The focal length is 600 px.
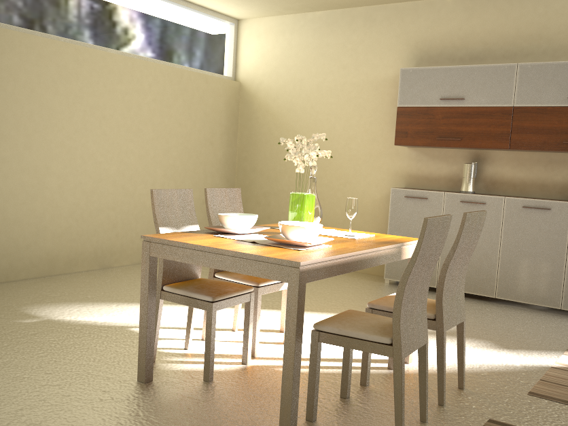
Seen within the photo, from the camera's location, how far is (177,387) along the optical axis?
317 cm

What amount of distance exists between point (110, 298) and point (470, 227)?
3.13 m

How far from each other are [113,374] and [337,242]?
1.43 metres

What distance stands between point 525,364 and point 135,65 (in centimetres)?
471

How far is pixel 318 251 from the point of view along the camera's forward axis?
2.94 metres

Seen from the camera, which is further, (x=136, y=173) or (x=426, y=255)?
(x=136, y=173)

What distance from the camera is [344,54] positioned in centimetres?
693

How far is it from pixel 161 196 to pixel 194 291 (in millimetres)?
602

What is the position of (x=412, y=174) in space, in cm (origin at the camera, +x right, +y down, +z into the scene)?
(138, -42, 651)

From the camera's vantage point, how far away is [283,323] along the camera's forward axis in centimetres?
431

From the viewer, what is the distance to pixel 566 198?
5655 mm

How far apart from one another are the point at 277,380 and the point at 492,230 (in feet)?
10.5

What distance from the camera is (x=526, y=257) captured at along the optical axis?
5547 millimetres

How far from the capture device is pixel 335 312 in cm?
498

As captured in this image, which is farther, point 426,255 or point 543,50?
point 543,50

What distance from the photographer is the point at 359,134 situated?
22.5 ft

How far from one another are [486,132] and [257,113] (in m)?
3.01

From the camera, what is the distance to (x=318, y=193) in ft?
23.6

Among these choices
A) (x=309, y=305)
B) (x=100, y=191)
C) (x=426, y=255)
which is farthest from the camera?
(x=100, y=191)

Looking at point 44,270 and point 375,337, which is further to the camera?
point 44,270

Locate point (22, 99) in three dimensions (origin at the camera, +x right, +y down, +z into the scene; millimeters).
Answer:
(-2313, -1001, 5337)

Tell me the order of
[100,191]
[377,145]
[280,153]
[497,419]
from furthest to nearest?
[280,153], [377,145], [100,191], [497,419]

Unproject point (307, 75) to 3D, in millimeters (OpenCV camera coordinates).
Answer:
(280, -1646, 7220)
